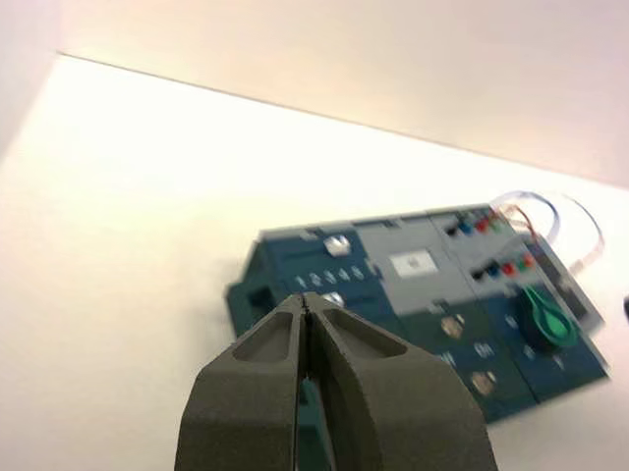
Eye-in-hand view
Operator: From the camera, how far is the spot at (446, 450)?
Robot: 7.1 centimetres
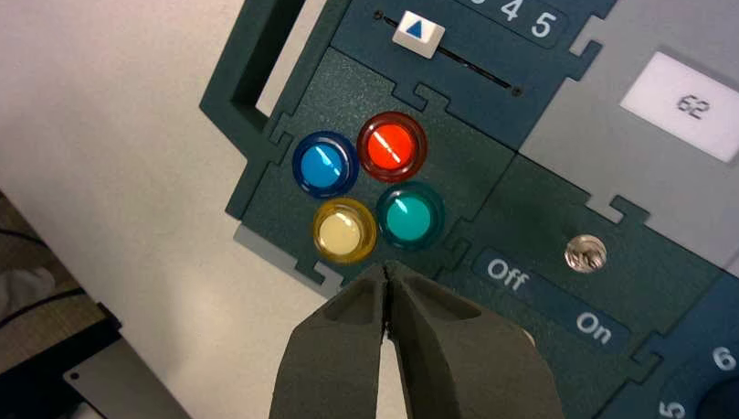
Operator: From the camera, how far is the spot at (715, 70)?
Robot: 15.9 centimetres
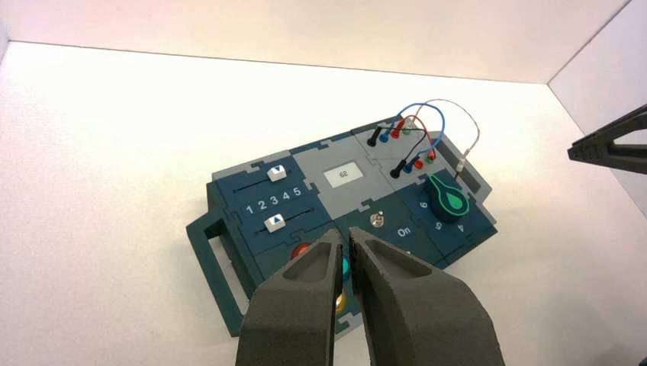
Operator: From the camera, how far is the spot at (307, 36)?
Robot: 59.0 centimetres
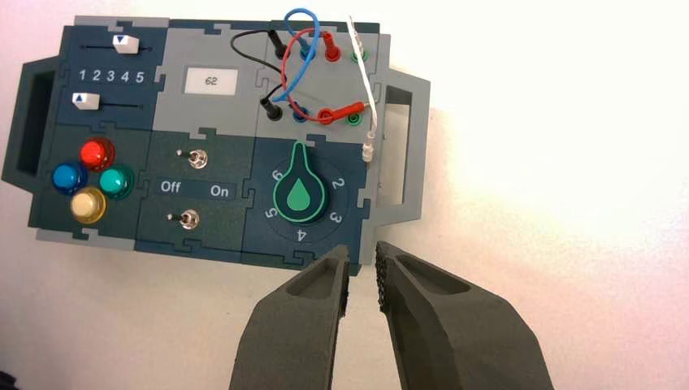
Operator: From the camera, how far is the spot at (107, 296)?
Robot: 39.4 centimetres
